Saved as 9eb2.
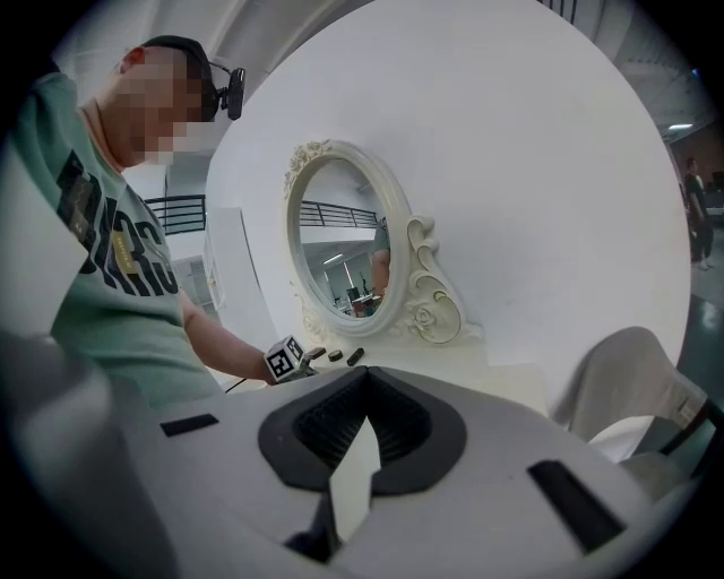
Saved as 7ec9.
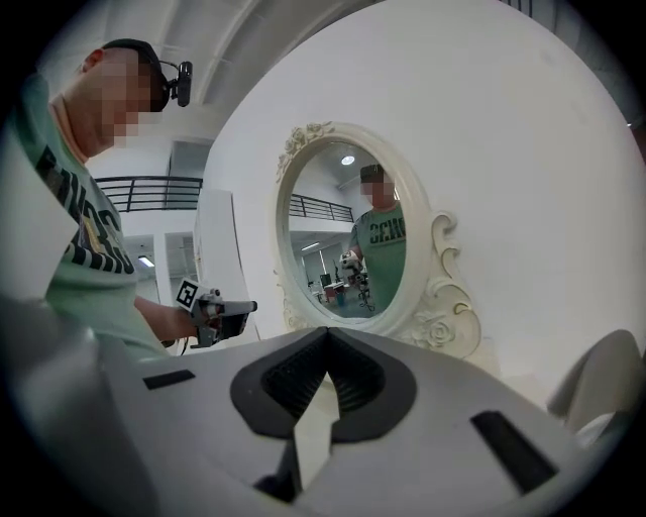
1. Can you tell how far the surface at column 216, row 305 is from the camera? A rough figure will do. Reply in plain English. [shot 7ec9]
By my estimate, the surface at column 216, row 305 is 0.28 m from the camera.
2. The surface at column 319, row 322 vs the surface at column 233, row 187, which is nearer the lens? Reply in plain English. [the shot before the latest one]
Checking the surface at column 319, row 322 against the surface at column 233, row 187, the one with less depth is the surface at column 319, row 322.
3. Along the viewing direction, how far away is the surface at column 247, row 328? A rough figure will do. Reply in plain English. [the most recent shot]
Measured from the camera, the surface at column 247, row 328 is 0.96 m away.
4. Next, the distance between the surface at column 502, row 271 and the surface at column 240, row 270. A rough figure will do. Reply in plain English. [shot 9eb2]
Between the surface at column 502, row 271 and the surface at column 240, row 270, the distance is 1.40 m.
